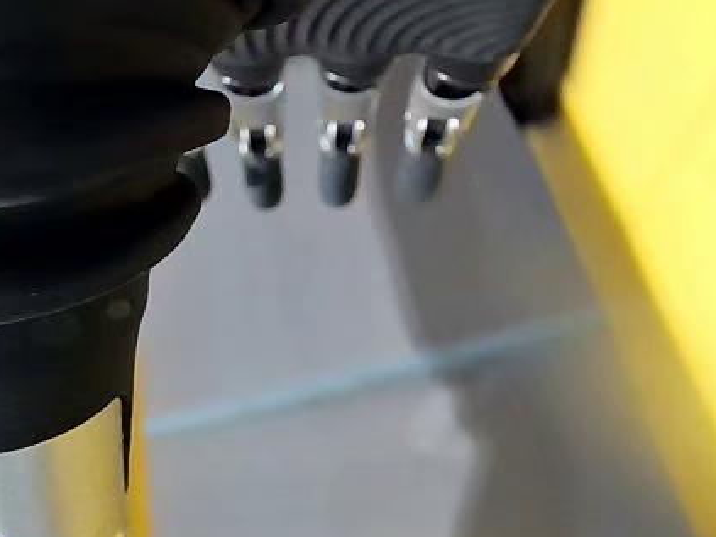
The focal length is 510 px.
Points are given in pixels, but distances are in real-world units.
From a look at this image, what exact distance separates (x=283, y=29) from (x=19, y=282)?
62 mm

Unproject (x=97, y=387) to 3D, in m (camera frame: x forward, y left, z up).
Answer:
(0.078, 0.042, -0.019)

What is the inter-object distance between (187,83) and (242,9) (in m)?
0.012

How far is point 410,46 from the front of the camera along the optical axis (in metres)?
0.101

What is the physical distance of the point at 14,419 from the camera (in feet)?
0.231

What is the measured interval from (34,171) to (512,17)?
0.086 m

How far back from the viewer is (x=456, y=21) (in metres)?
0.095

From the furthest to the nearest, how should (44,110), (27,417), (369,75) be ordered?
(369,75) > (27,417) > (44,110)

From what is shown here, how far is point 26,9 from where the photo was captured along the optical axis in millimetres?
43

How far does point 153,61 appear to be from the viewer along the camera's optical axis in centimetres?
5.7

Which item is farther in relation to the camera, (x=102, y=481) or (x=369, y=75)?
(x=369, y=75)

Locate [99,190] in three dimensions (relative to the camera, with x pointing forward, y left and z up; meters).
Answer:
(0.063, 0.034, 0.010)

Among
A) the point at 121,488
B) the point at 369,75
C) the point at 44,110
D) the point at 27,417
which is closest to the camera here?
the point at 44,110

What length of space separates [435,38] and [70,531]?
0.375ft

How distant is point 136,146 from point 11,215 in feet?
0.057

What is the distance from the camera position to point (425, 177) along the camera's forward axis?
182mm

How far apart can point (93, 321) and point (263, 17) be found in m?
0.050

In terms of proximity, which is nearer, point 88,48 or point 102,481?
point 88,48

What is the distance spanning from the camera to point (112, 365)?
7.8 cm

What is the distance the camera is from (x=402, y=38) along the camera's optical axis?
98 millimetres

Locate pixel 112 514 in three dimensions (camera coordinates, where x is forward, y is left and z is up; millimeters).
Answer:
(97, 49, -49)

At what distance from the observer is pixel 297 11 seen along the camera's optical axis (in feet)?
0.233
